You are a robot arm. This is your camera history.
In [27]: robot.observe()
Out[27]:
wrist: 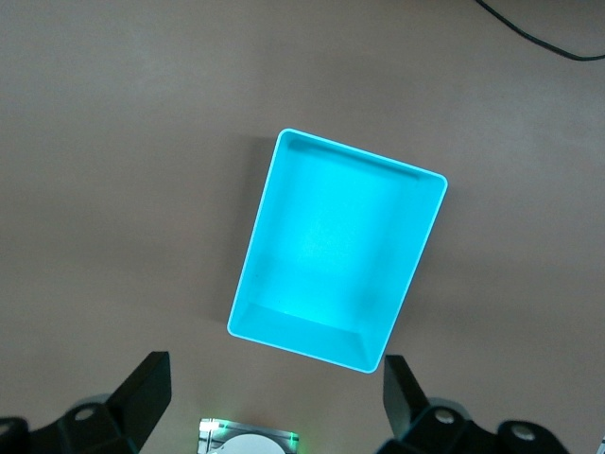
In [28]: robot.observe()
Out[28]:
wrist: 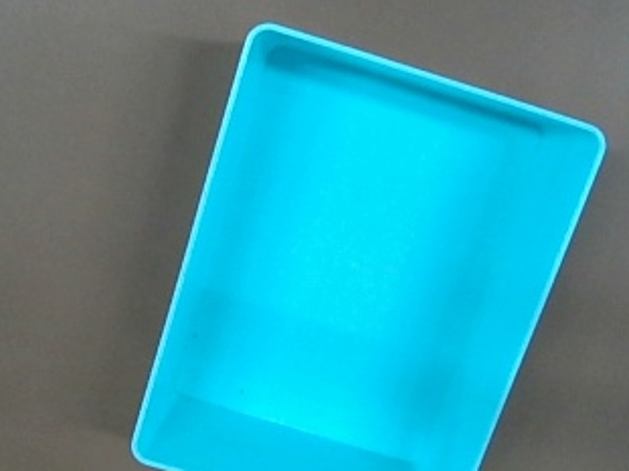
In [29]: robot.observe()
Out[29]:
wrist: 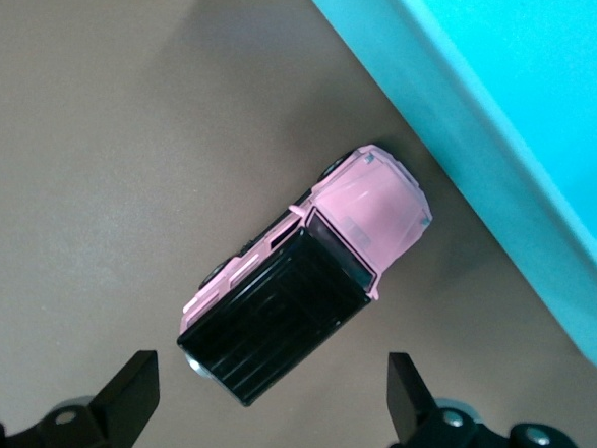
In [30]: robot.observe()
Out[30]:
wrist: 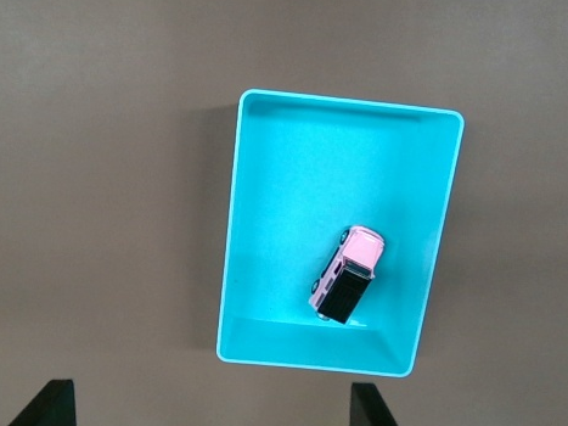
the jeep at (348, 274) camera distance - 23 in
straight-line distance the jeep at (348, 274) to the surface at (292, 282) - 4 in
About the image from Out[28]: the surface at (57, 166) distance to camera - 24 in
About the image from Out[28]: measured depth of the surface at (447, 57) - 23 in
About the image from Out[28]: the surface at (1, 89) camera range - 23 in
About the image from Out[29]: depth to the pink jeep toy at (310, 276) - 6 in
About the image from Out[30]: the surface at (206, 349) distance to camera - 26 in
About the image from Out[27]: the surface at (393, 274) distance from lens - 23 in
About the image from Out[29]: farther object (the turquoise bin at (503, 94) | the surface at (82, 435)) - the turquoise bin at (503, 94)
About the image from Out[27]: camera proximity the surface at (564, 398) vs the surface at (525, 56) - the surface at (525, 56)
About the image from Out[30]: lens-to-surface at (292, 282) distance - 26 in
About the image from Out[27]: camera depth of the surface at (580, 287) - 25 in
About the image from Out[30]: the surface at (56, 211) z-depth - 24 in
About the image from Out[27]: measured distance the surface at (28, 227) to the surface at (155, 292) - 10 in
